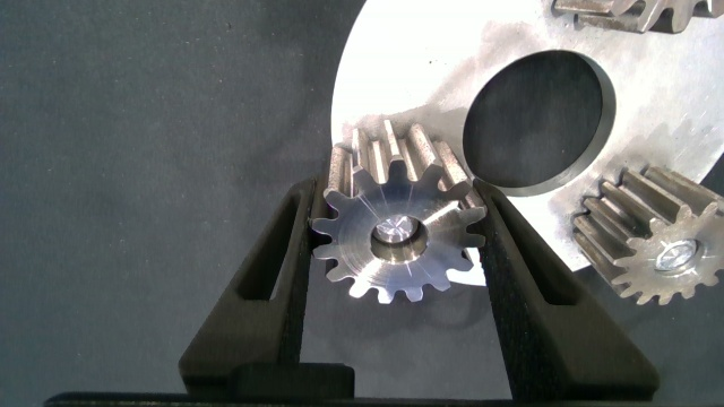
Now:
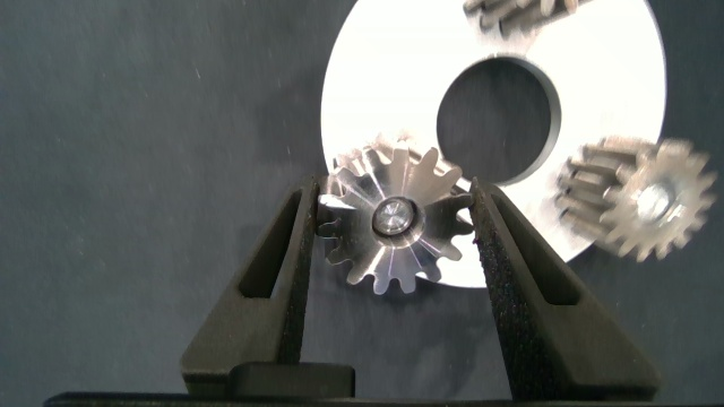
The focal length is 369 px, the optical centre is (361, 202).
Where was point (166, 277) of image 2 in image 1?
[212, 258]
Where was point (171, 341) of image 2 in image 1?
hidden
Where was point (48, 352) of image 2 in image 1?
[119, 311]
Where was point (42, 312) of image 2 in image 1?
[109, 282]
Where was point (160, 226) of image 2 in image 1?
[202, 217]
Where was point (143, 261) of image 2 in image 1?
[190, 245]
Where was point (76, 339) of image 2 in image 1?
[140, 303]
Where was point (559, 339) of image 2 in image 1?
on the gripper
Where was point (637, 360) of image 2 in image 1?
on the gripper
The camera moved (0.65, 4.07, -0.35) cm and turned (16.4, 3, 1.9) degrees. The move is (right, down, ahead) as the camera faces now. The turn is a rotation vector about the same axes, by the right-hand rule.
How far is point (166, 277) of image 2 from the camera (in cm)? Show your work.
Match in image 1: (212, 258)
Lens distortion: small
Corrected for the turn = (212, 258) rotated by (-16.4, -3, -1.9) degrees = (178, 383)
Shift in y = 383 − 277 = 106 px
Pixels from centre = 383 − 202 = 181 px
Depth = (focal length × move down − pixels from centre × move ahead) ÷ shift = (369 × 4.07 − 181 × (-0.35)) ÷ 106 = (1501.83 − (-63.35)) ÷ 106 = 1565.18 ÷ 106 = 14.8 cm
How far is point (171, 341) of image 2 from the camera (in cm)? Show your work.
Match in image 1: hidden, so can't triangulate
Depth ≈ 15.4 cm
